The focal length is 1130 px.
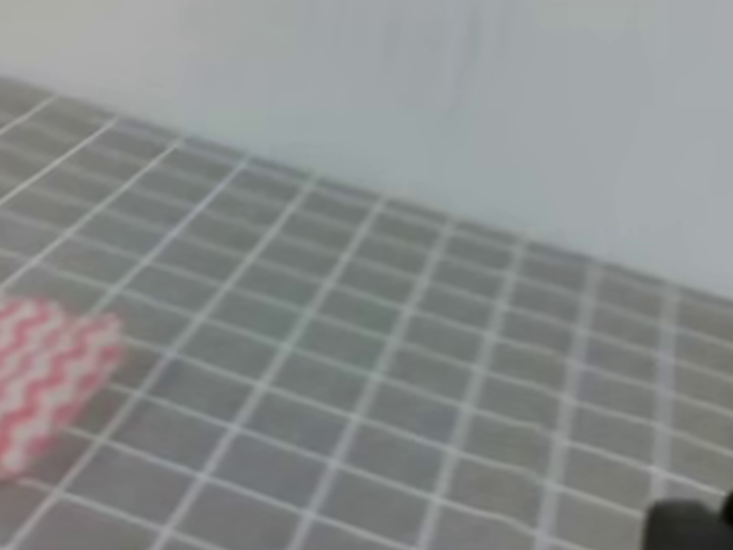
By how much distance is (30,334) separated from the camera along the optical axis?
46.0cm

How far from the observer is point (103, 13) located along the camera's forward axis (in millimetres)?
686

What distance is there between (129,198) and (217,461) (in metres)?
0.218

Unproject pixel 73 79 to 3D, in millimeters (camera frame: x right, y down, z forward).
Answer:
(-183, -123, 710)

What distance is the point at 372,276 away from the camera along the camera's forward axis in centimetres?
60.5

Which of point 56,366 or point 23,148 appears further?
point 23,148

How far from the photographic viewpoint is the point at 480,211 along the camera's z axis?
26.74 inches

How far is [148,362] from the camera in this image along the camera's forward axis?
0.487 metres

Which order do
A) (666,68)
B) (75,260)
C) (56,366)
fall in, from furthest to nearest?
(666,68) > (75,260) > (56,366)

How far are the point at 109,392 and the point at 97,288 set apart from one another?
0.080 meters

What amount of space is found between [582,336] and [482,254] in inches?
3.32

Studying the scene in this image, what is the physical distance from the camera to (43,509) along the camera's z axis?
393 millimetres

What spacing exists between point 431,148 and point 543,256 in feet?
0.300

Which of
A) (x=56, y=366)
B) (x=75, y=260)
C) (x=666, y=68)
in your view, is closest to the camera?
(x=56, y=366)

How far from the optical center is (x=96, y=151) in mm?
652

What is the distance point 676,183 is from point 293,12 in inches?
9.17

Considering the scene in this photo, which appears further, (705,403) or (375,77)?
(375,77)

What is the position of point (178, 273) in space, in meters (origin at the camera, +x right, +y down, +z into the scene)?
(-0.093, -0.001, 0.559)

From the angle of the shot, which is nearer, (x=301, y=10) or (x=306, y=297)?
(x=306, y=297)

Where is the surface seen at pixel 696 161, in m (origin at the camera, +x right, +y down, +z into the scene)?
(0.177, -0.061, 0.639)

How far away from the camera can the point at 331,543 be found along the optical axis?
41.8 centimetres

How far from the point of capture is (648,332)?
629mm

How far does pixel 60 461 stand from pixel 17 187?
0.220 meters
